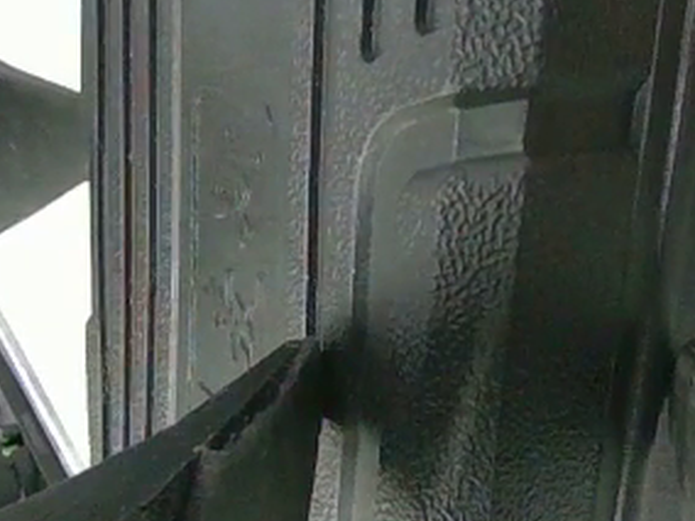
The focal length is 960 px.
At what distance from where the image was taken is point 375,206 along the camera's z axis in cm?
13.1

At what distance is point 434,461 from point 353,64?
0.180 feet

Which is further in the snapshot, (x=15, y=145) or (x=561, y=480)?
(x=15, y=145)

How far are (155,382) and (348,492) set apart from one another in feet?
0.234

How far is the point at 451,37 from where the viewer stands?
0.115m

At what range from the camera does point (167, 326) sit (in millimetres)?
195

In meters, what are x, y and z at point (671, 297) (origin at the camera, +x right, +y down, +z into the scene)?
(0.046, 0.005, 0.132)

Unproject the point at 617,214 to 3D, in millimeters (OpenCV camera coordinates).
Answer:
(36, -6, 123)

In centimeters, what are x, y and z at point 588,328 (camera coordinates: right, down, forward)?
(3.2, 0.9, 12.5)

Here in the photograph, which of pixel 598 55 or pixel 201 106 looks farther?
pixel 201 106

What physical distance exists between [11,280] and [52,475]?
113 millimetres

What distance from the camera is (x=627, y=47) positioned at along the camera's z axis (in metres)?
0.116

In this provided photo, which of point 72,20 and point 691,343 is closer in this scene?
point 691,343

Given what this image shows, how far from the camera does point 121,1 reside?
19.5 centimetres

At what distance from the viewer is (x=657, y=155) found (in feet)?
0.403

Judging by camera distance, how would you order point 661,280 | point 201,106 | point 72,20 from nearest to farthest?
point 661,280 → point 201,106 → point 72,20

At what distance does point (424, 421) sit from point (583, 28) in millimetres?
55

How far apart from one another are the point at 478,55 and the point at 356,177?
29 mm

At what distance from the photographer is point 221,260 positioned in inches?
6.81

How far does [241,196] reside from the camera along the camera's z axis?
16.4cm

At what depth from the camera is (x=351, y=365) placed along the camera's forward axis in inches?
5.53

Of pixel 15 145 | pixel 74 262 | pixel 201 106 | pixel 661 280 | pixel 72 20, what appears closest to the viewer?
pixel 661 280
